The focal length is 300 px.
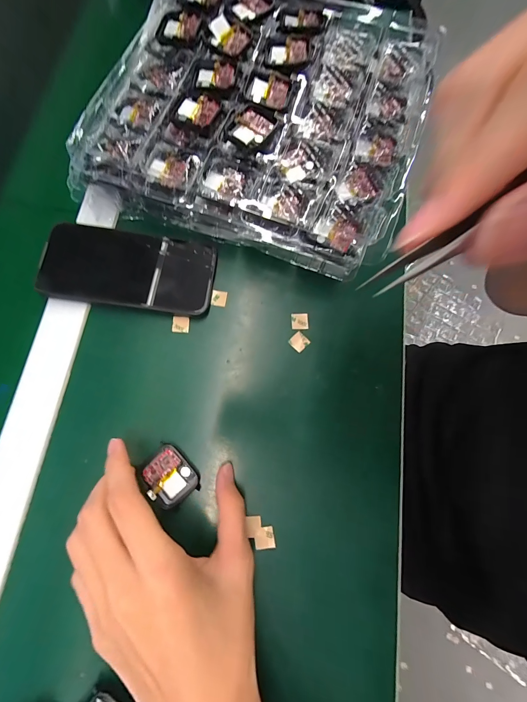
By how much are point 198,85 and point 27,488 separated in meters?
0.385

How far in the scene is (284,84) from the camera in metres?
0.289

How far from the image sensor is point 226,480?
0.737 feet

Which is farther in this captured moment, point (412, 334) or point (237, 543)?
point (412, 334)

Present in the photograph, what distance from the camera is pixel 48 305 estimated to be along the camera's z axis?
26.2 cm

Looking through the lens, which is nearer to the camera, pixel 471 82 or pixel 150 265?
pixel 471 82

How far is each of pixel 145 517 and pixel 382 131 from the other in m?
0.373

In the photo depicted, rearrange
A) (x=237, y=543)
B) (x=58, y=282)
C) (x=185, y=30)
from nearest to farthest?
(x=237, y=543) < (x=58, y=282) < (x=185, y=30)

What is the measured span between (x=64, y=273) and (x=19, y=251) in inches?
66.77

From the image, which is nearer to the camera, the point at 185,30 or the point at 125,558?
the point at 125,558

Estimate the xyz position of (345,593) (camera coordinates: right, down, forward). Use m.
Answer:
(0.062, 0.193, 0.235)

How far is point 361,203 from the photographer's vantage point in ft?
0.896

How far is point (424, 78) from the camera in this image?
30.6cm

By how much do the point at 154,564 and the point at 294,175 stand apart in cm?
31.1

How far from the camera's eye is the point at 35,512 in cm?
21.5

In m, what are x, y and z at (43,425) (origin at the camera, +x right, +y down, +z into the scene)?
(-0.192, 0.066, 0.234)

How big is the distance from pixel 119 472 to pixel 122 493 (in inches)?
0.56

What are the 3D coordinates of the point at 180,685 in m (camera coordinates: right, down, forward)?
(-0.046, 0.179, 0.147)

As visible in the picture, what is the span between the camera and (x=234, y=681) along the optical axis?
15.5 centimetres

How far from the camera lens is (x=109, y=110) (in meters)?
0.266

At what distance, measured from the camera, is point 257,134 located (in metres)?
0.268

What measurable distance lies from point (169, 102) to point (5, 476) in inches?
14.38

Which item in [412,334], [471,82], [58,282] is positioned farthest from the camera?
[412,334]
